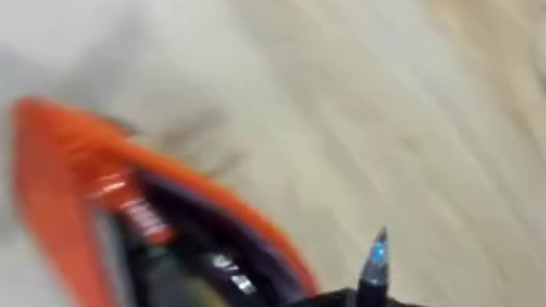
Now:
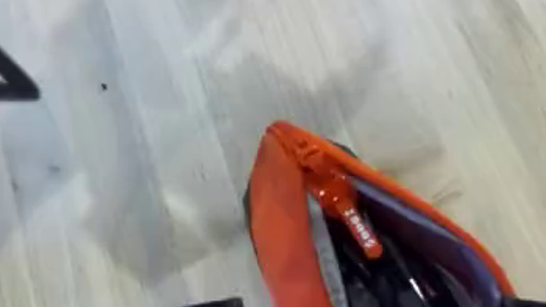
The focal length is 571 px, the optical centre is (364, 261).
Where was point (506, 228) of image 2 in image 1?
[295, 181]
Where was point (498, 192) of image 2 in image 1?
[282, 148]
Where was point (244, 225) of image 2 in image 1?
[14, 218]
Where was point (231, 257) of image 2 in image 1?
[6, 255]
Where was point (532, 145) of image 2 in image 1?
[309, 99]
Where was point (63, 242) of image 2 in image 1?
out of view
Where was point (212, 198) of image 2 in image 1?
out of view
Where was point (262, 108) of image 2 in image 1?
[15, 89]
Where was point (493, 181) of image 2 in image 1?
[276, 138]
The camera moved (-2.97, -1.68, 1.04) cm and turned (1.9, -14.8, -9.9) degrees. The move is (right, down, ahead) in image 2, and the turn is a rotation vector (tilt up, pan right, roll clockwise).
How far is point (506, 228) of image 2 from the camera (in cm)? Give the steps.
Same point in image 1: (295, 181)
Lens distortion: small
Without the rotation = (295, 181) rotated by (-1.9, 14.8, 9.9) degrees = (456, 202)
Disparity in x = 456 - 506 = -50 px
Pixels from centre = 456 - 364 = 92 px
Depth = (focal length * move right - pixels from centre * move ahead) / disparity = (571 * (-2.97) - 92 * 1.04) / (-50) = (-1695.87 - 95.68) / (-50) = -1791.55 / (-50) = 35.8 cm
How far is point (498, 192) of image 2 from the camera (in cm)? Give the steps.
Same point in image 1: (282, 148)
Lens distortion: small
Without the rotation = (282, 148) rotated by (-1.9, 14.8, 9.9) degrees = (449, 168)
Disparity in x = 449 - 498 = -49 px
Pixels from centre = 449 - 364 = 85 px
Depth = (focal length * move right - pixels from centre * move ahead) / disparity = (571 * (-2.97) - 85 * 1.04) / (-49) = (-1695.87 - 88.4) / (-49) = -1784.27 / (-49) = 36.4 cm
